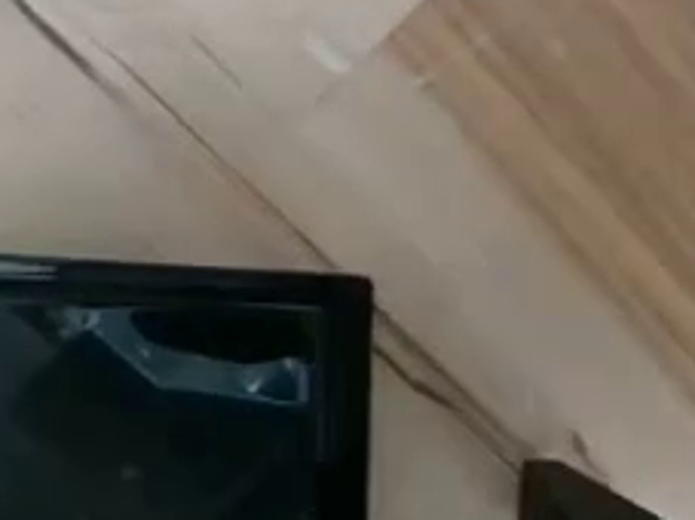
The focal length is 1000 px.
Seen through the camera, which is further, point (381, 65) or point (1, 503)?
point (1, 503)

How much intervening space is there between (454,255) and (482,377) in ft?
0.047

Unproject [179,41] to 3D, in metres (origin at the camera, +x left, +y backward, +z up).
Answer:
(0.017, -0.103, 0.022)

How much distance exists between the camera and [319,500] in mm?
114

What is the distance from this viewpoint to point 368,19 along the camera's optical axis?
0.098 m

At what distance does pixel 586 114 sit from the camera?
96mm

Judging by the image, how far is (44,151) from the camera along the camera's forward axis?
0.361 feet

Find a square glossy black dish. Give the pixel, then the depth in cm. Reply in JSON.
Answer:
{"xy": [71, 481], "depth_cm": 11.8}

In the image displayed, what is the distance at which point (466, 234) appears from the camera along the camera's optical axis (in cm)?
10.3

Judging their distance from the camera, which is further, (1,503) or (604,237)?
(1,503)

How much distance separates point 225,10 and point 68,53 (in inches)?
0.71

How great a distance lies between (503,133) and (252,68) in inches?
1.03

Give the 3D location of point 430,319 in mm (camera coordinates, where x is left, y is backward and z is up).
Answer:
(-9, -107, -7)

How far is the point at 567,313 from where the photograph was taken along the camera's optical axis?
0.103 m

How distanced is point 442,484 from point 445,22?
0.168 ft

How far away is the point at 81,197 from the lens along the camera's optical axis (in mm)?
111

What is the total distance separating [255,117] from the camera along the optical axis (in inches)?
4.07
